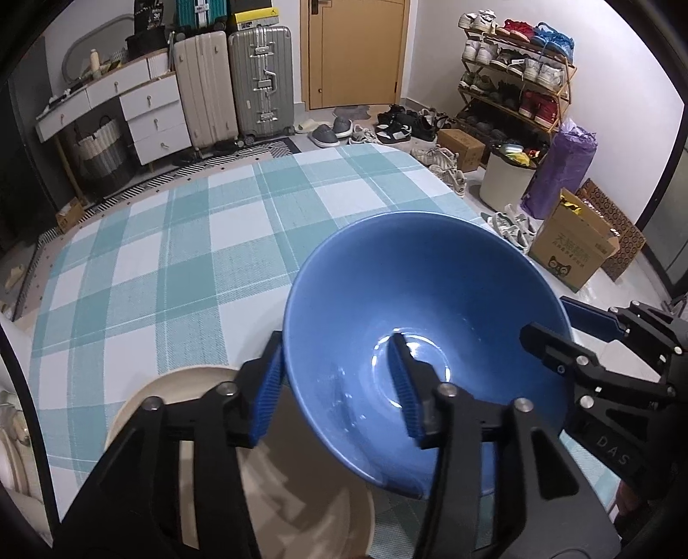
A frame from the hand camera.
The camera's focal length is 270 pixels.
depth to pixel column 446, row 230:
16 cm
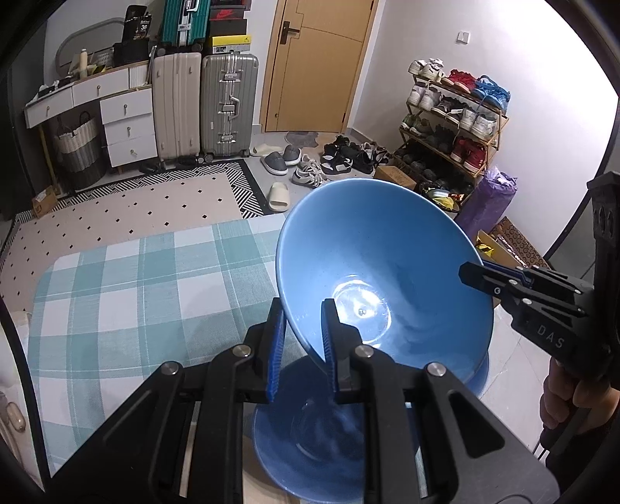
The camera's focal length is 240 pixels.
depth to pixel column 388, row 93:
211 cm
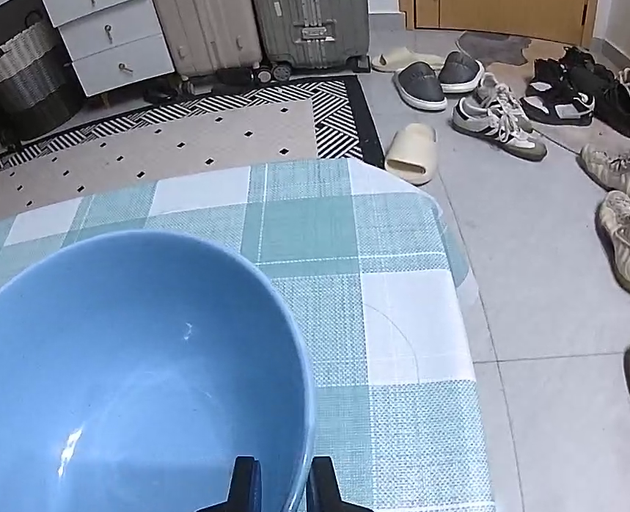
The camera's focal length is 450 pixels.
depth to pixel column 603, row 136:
125 cm
